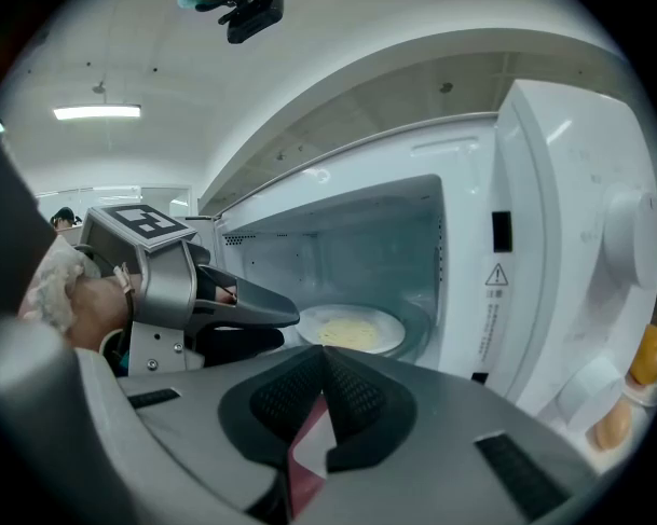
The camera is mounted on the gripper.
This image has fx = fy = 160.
Q1. What is the distance between the camera and the spot at pixel (374, 127), in meters?
A1. 2.28 meters

Q2. depth of the spot at pixel (281, 325)
[meters]
A2. 0.13 meters

Q3. Camera-wise, the spot at pixel (224, 129) or the spot at pixel (464, 231), which is closer?
A3. the spot at pixel (464, 231)

Q4. So is the spot at pixel (318, 143) further from the camera than 4 meters, would you say?
A4. no

Q5. Measure how far the spot at pixel (318, 143) and the spot at pixel (281, 325) are from each other. [meters]
A5. 3.44 meters

Q6. What's the depth of the spot at pixel (254, 323) in this frame, in meters?
A6. 0.12 meters

Q7. What distance separates the spot at pixel (300, 139) from the camera, in meters?
A7. 2.48 meters

